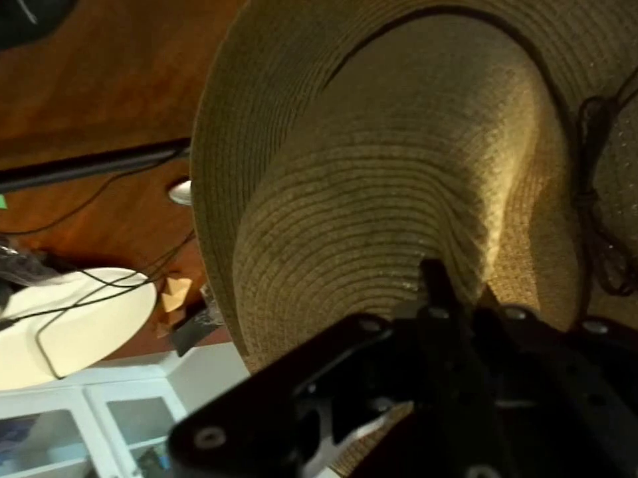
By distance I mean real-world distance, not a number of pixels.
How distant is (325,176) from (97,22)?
33.1 cm

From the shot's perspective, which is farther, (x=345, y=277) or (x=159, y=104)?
(x=159, y=104)

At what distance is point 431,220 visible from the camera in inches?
6.16

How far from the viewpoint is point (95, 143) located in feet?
1.565

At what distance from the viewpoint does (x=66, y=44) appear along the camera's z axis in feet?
1.311

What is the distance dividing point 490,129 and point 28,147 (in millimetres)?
421

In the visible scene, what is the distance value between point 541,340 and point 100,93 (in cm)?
44.1

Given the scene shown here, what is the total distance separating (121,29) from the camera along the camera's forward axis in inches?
16.44

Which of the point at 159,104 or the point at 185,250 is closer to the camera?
the point at 159,104

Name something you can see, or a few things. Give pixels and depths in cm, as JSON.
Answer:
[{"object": "tan woven straw sun hat", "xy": [386, 192], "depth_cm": 16.1}]

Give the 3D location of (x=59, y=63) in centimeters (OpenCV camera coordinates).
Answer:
(-20.6, -14.0, 40.7)

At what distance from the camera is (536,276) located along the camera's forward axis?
0.664 ft

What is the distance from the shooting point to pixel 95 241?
582mm

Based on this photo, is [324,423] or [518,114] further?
[518,114]

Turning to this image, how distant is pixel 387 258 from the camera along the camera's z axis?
16.5 centimetres

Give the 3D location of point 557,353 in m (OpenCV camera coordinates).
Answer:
(0.050, 0.024, 0.098)

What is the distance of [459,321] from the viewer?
12.2 centimetres

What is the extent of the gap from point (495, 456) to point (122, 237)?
23.35 inches
